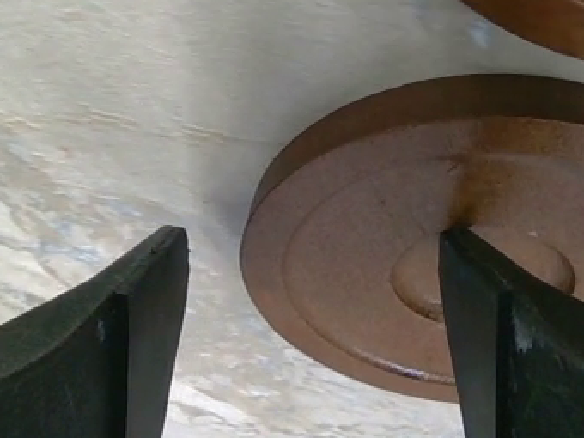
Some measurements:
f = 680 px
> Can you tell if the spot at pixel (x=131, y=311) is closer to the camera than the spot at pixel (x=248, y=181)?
yes
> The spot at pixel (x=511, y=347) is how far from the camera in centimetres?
approximately 9.3 centimetres
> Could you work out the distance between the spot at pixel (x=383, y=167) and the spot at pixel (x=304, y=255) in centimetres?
approximately 3.5 centimetres
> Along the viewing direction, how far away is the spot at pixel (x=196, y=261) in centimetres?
approximately 18.0 centimetres
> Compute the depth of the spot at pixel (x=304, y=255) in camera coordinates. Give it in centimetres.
approximately 15.4 centimetres
